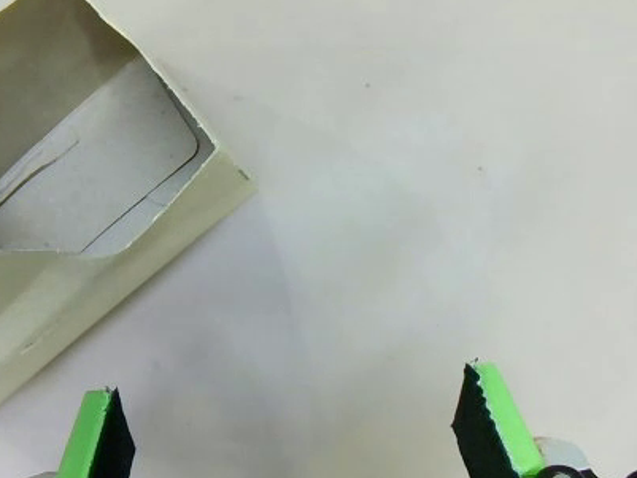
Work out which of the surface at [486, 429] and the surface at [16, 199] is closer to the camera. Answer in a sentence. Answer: For the surface at [486, 429] versus the surface at [16, 199], closer to the camera is the surface at [486, 429].
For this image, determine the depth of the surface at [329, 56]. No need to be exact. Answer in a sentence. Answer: In this image, the depth of the surface at [329, 56] is roughly 0.25 m.
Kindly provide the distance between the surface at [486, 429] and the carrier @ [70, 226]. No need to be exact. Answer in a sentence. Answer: A string stretched from the surface at [486, 429] to the carrier @ [70, 226] would measure 0.20 m.
